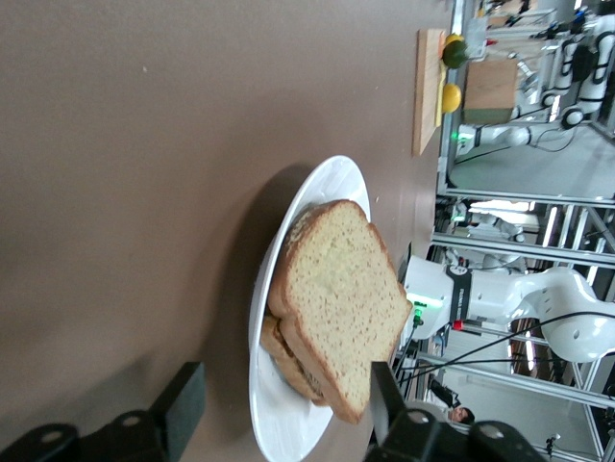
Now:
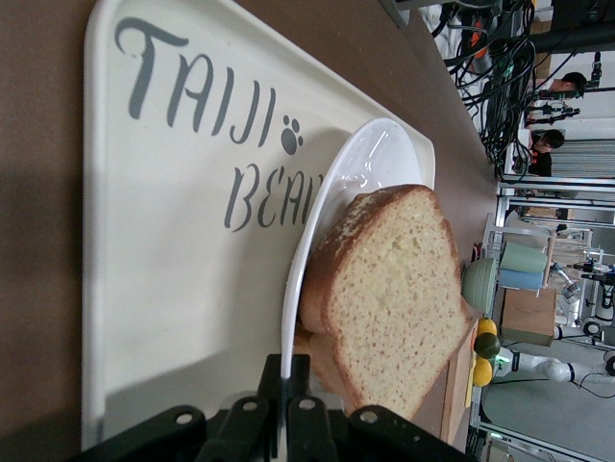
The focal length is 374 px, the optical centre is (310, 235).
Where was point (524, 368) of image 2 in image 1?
[485, 141]
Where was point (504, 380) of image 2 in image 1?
[468, 157]
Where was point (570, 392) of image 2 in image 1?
[526, 154]
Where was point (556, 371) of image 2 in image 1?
[515, 136]
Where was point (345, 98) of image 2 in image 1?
out of view
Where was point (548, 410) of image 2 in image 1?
[506, 173]
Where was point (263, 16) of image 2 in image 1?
out of view
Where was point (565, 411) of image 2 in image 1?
[521, 171]
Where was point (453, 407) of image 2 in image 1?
[423, 103]
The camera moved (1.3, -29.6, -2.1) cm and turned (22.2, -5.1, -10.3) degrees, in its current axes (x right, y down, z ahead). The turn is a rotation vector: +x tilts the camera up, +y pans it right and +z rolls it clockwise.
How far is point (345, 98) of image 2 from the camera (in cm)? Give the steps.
Match in image 1: out of view, so can't triangulate
Estimated depth ≈ 23.7 cm
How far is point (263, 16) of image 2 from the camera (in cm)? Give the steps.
Match in image 1: out of view, so can't triangulate
Estimated depth ≈ 16.7 cm
